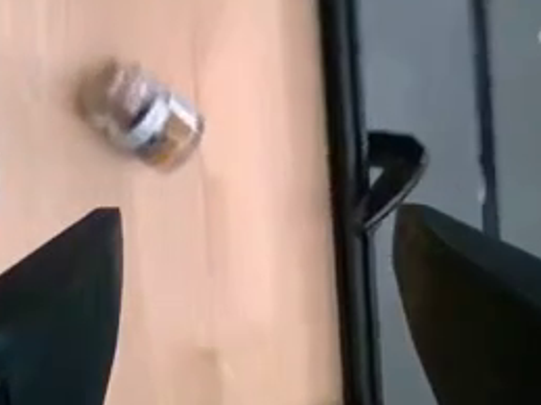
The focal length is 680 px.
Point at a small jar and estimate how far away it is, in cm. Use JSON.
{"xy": [143, 117], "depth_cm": 35.6}
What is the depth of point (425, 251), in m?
0.092
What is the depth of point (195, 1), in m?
0.412
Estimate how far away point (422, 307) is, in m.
0.093
